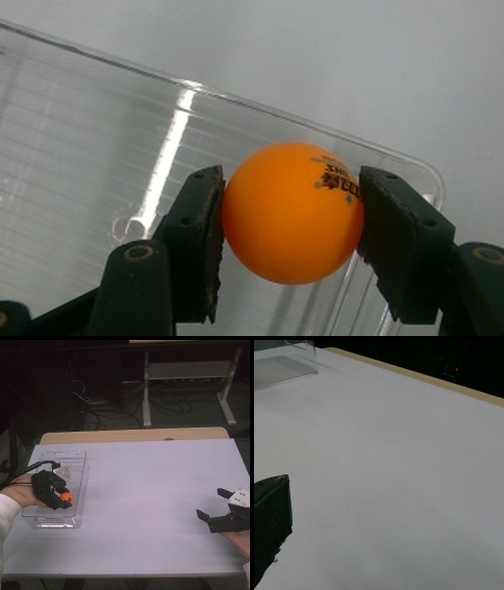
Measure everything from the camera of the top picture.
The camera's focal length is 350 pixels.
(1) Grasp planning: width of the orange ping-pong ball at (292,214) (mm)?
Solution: Approximately 34 millimetres.
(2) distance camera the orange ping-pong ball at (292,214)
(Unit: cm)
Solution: About 7.6 centimetres.
